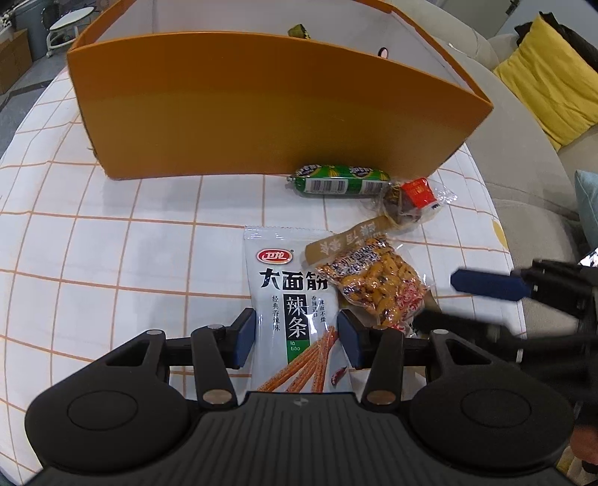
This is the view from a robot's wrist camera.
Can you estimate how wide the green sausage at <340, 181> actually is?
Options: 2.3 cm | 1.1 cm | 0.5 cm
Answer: 2.3 cm
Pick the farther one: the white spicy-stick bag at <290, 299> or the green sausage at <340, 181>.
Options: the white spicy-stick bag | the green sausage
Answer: the green sausage
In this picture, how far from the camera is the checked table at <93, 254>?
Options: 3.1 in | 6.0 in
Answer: 6.0 in
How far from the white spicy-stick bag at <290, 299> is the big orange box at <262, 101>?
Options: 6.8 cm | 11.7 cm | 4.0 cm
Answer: 11.7 cm
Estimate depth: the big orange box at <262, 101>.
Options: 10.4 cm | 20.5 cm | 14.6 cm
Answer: 14.6 cm
